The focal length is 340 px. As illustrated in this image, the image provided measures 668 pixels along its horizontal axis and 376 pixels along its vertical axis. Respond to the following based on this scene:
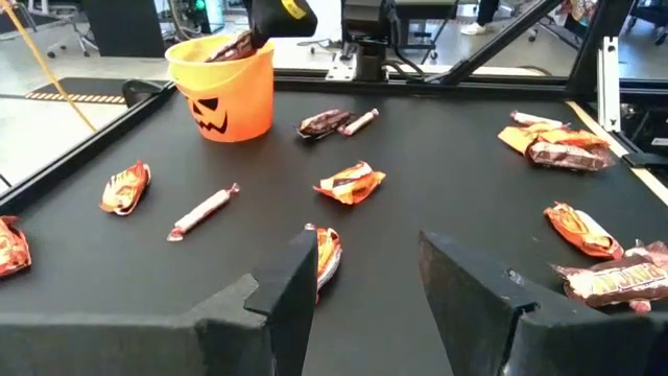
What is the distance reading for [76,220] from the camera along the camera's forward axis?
1.170 ft

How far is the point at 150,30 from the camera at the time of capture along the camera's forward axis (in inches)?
140.00

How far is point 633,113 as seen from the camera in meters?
0.59

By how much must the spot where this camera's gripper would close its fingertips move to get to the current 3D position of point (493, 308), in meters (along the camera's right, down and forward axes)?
(0.020, 0.003, -0.045)

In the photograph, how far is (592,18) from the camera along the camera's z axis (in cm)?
52.5

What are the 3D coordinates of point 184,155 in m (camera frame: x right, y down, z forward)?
(-0.207, -0.049, 0.458)

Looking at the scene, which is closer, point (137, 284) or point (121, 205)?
point (137, 284)

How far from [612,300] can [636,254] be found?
0.181 feet

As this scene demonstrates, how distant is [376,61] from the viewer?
0.60 m

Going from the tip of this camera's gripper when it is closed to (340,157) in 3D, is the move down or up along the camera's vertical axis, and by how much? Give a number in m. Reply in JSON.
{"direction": "up", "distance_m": 0.064}

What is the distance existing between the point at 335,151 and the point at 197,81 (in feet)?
0.64

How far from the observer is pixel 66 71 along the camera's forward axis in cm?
343.5

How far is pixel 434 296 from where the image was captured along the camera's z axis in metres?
0.09

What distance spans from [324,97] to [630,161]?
0.45m

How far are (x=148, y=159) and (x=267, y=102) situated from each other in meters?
0.18

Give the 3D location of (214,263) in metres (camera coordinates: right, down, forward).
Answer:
(-0.111, 0.066, 0.307)

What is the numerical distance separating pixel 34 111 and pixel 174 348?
11.992ft

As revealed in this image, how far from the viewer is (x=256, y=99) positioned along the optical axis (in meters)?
0.46

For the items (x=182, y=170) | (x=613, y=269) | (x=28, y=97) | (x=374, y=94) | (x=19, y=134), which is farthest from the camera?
(x=28, y=97)

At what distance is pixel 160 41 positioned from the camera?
3608mm

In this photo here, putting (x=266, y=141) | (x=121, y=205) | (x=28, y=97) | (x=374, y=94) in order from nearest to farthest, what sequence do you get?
(x=121, y=205) → (x=266, y=141) → (x=374, y=94) → (x=28, y=97)

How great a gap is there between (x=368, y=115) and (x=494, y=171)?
7.97 inches

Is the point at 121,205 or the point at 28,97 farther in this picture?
the point at 28,97

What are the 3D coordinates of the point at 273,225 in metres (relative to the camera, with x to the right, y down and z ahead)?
(-0.064, 0.035, 0.347)

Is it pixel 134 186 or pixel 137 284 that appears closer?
pixel 137 284

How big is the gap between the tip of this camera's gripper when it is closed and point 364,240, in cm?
22.0

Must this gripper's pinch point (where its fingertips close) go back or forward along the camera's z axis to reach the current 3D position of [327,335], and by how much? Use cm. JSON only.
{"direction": "forward", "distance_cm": 14.1}
